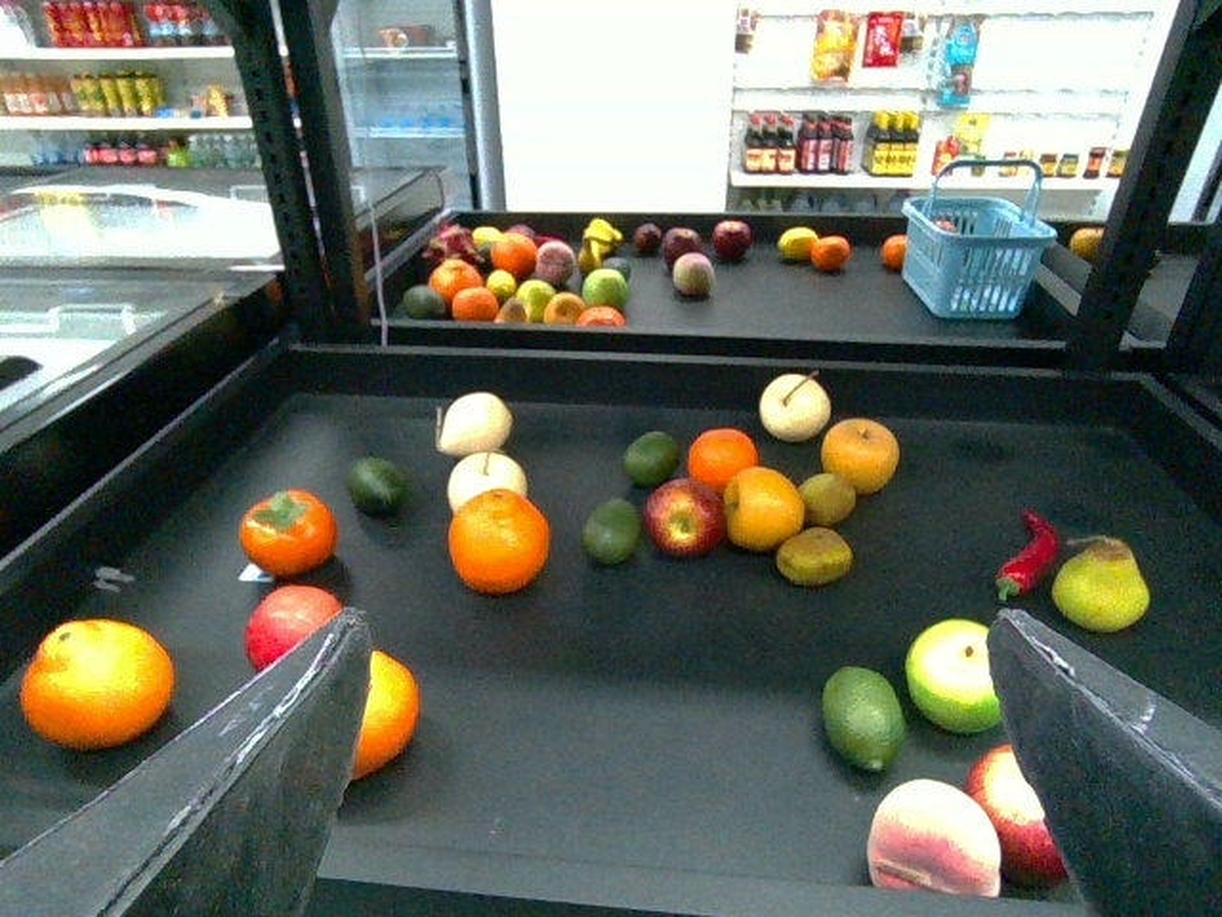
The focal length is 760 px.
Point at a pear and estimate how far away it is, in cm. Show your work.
Pixel: (1100, 591)
Endpoints: (1100, 537), (1100, 631)
Size in the image = 631 - 537 = 94 px
Physical size ~ 8.5 cm
Distance from the camera = focal length * physical size / size in the image = 760 * 8.5 / 94 = 68.7 cm
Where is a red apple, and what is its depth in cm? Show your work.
Pixel: (684, 516)
Endpoints: (644, 525), (722, 510)
Size in the image = sqrt((722 - 644)**2 + (525 - 510)**2) = 79 px
Physical size ~ 8.2 cm
Distance from the camera = focal length * physical size / size in the image = 760 * 8.2 / 79 = 78.9 cm
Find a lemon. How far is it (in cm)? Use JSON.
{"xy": [795, 243], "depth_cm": 181.3}
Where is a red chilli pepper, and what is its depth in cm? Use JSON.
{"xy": [1028, 564], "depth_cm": 74.2}
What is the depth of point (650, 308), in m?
1.535
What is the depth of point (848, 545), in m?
0.804
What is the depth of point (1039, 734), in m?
0.090
